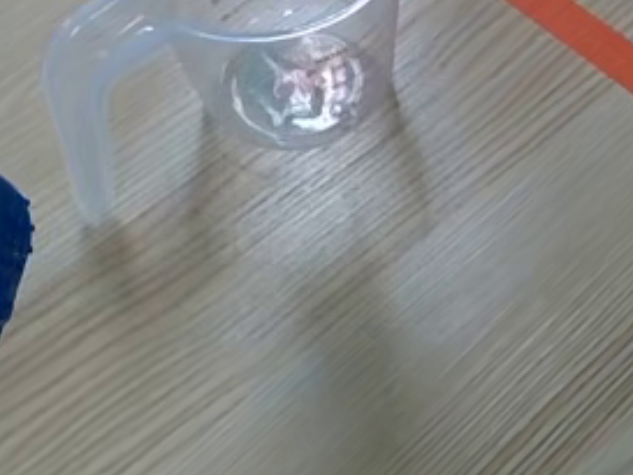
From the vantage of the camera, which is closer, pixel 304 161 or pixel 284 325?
pixel 284 325

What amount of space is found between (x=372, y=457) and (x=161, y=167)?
136mm

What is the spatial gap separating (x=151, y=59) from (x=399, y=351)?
16.2cm

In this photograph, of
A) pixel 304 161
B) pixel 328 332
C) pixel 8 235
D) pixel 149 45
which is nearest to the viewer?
pixel 8 235

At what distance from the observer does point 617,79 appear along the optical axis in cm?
35.1

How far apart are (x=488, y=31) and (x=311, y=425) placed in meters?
0.175

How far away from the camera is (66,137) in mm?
300

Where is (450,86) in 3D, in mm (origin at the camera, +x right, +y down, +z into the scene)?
(53, -60, 357)

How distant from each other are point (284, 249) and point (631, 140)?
136 millimetres

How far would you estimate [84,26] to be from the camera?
0.904ft

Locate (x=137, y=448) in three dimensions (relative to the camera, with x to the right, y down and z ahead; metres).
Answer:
(-0.058, 0.069, 0.303)

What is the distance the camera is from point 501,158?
340 mm

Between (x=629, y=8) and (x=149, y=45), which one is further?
(x=629, y=8)

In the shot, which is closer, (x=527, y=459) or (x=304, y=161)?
(x=527, y=459)

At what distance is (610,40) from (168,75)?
18.0 centimetres

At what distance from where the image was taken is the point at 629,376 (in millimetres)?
300

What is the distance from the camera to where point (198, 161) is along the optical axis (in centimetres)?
35.1

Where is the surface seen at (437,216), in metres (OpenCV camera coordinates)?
(0.044, -0.008, 0.332)

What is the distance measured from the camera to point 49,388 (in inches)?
12.39

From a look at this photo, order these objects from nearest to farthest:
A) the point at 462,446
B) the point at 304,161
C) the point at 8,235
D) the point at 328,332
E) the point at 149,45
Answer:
the point at 8,235, the point at 149,45, the point at 462,446, the point at 328,332, the point at 304,161

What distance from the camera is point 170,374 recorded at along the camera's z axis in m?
0.313

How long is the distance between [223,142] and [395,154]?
0.067 m

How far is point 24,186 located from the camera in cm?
35.4
